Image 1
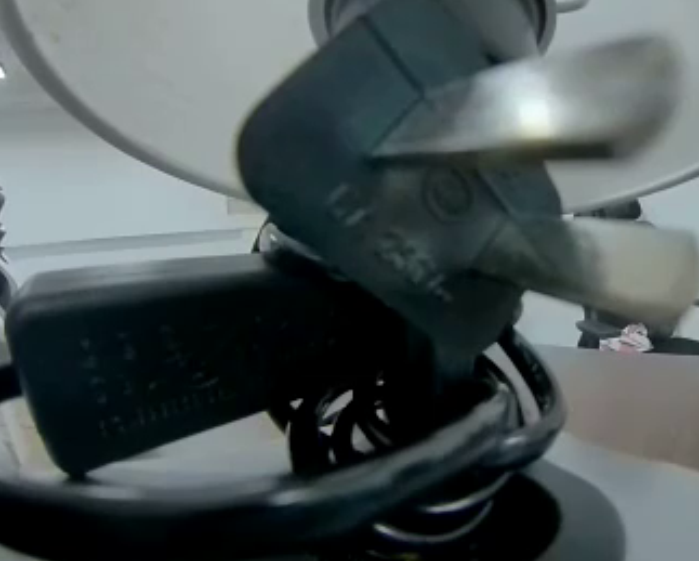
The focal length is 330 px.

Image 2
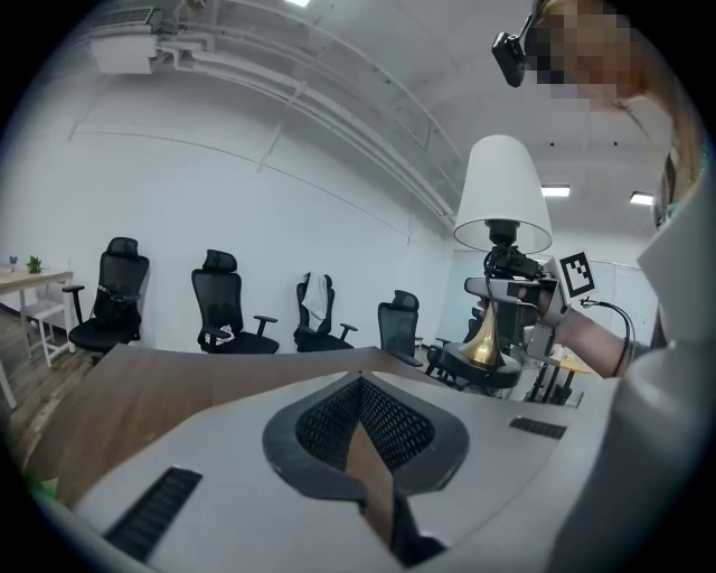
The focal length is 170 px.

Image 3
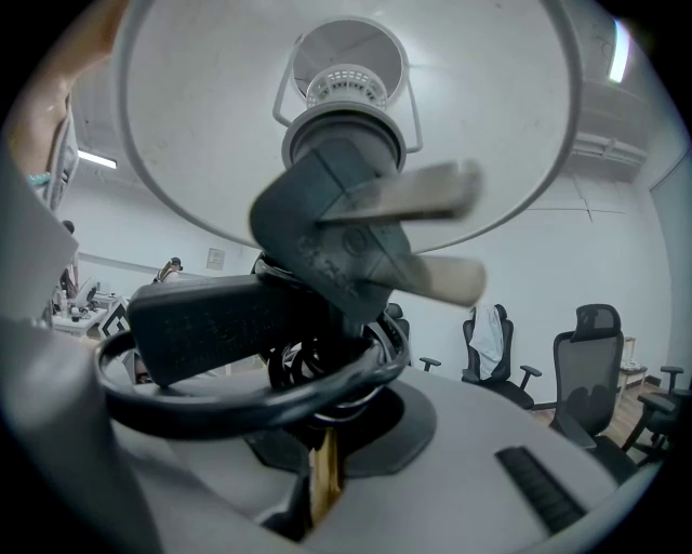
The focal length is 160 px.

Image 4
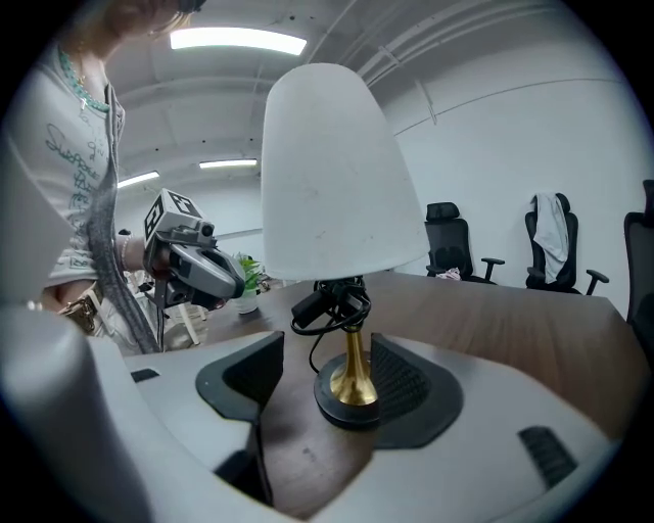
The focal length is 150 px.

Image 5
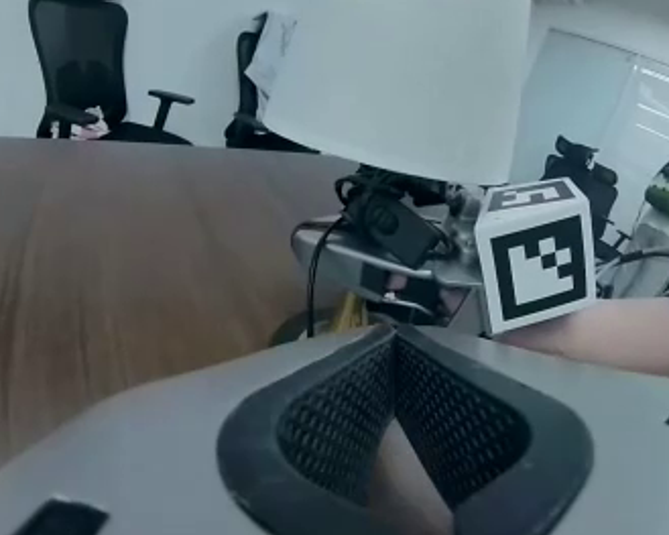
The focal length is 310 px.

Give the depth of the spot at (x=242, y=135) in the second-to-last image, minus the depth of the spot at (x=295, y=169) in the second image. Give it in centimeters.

86.2 centimeters

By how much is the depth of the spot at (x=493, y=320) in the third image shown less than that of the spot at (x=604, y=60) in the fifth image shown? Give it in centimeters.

69.2 centimeters

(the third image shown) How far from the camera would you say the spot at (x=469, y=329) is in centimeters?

125.6 centimeters

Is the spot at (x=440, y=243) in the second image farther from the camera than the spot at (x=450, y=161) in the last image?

yes

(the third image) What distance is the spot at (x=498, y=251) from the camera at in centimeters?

129.2 centimeters

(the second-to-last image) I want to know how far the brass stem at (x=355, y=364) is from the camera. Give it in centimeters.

16.9 centimeters

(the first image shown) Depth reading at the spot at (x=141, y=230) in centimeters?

403.7 centimeters

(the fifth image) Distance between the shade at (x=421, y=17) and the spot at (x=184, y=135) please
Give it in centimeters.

185.0 centimeters

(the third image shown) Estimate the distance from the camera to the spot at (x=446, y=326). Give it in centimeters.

148.8 centimeters

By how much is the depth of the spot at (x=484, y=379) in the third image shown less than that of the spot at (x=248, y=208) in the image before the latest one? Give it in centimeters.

311.1 centimeters

